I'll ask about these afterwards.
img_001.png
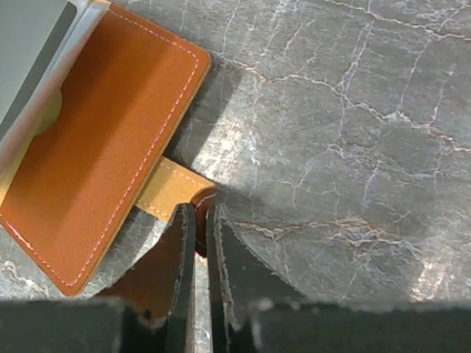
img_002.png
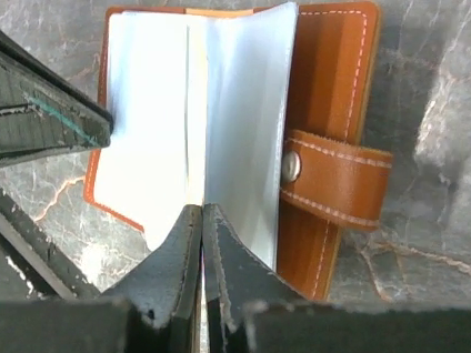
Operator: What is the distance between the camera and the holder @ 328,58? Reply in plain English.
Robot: Around 14.6 centimeters.
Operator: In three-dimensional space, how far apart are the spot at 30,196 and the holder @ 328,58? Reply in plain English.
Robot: Somewhere around 22.5 centimeters.
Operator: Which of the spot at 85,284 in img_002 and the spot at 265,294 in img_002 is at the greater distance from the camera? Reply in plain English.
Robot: The spot at 85,284 in img_002.
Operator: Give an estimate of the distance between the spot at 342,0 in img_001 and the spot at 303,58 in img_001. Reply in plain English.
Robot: It's about 2.4 centimeters.
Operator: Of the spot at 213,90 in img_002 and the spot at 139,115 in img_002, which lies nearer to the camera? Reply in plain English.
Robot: The spot at 213,90 in img_002 is closer.
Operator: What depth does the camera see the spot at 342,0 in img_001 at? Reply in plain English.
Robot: Roughly 17.2 centimeters from the viewpoint.
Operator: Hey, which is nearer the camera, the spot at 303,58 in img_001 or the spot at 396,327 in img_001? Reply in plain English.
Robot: The spot at 396,327 in img_001 is closer to the camera.
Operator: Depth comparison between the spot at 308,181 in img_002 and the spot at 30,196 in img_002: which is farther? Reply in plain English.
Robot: That would be the spot at 30,196 in img_002.
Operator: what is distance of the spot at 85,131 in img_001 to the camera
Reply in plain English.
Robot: Estimated at 18.1 centimeters.
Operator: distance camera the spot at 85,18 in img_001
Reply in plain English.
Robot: Roughly 17.0 centimeters.
